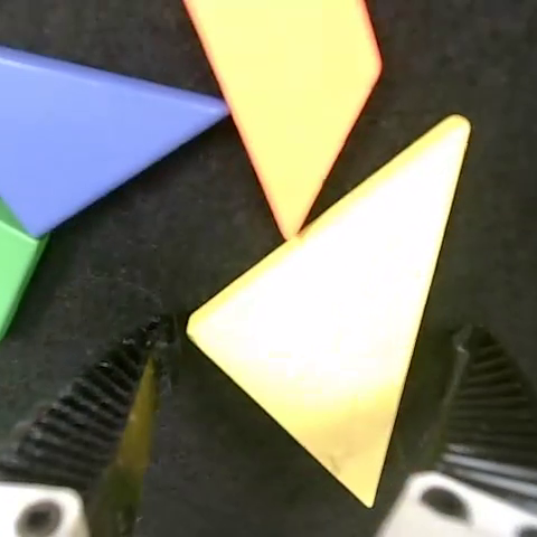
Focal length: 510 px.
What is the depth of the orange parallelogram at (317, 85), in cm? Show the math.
Physical size ≈ 2.8 cm
Edges: (234, 121), (381, 59)
Apparent size = √((381 - 234)² + (121 - 59)²) = 160 px
Depth = focal length · physical size / apparent size = 510 · 2.8 / 160 = 8.9 cm
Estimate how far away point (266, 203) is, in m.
0.112
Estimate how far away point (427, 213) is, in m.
0.107
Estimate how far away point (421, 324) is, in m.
0.125
